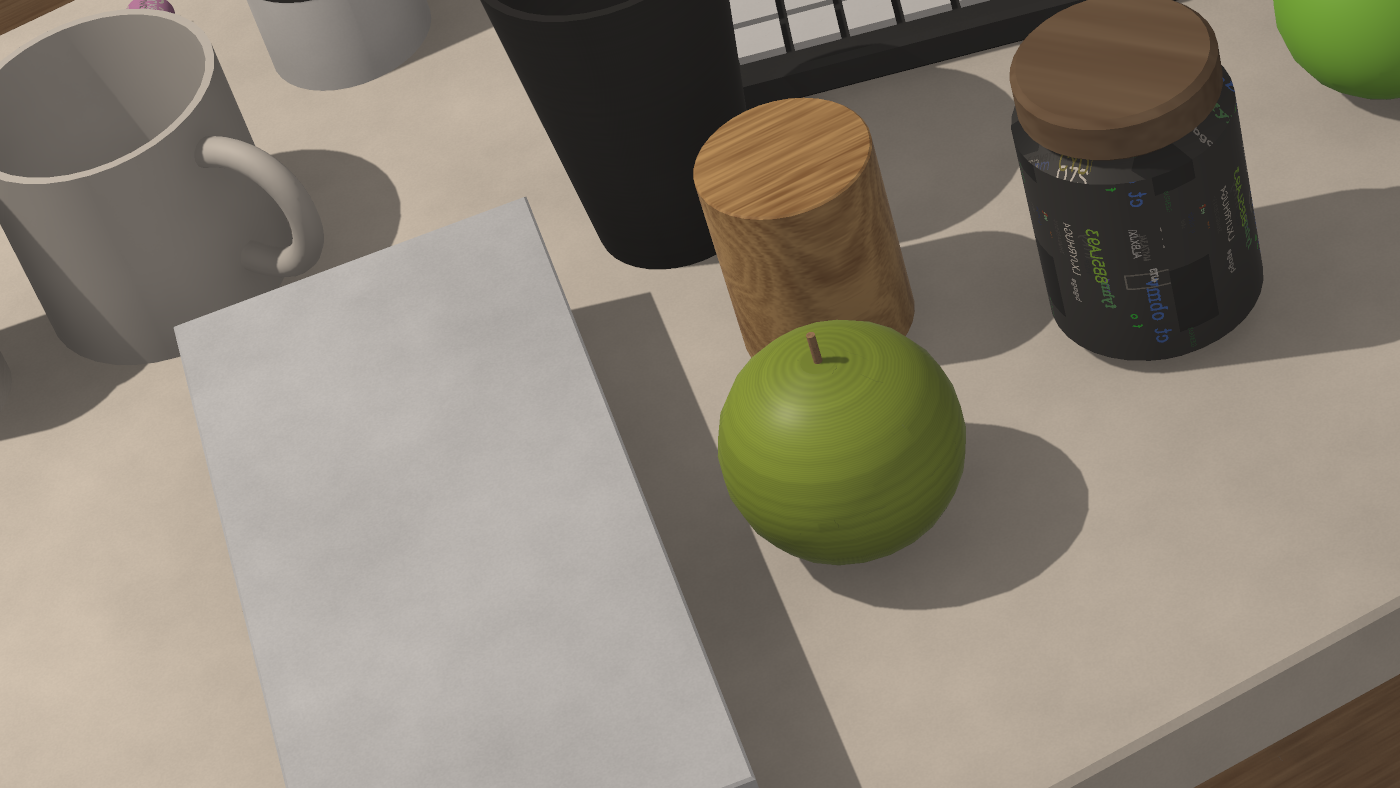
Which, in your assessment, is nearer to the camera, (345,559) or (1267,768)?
(345,559)

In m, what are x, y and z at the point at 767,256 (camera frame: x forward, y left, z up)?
(0.965, -0.020, 0.040)

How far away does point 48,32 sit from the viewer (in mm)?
1089

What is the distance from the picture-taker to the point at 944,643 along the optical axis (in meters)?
0.913

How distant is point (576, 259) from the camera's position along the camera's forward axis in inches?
42.06

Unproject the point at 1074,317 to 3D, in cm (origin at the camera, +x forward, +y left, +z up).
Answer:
(96.8, -11.1, 2.3)

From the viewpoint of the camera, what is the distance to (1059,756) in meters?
0.876

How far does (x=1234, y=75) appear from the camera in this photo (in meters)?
1.056

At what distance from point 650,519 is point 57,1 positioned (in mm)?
1689

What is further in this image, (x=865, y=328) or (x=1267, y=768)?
(x=1267, y=768)

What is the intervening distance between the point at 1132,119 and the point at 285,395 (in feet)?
0.867

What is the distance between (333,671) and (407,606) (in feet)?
0.091

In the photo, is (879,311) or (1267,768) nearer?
(879,311)

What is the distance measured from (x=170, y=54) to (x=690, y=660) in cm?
34.1

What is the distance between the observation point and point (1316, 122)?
103.1cm

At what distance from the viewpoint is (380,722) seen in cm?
87.3

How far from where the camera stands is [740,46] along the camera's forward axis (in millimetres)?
1100

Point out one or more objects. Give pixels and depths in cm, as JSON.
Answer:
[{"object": "jar", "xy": [1135, 178], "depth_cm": 91.7}]
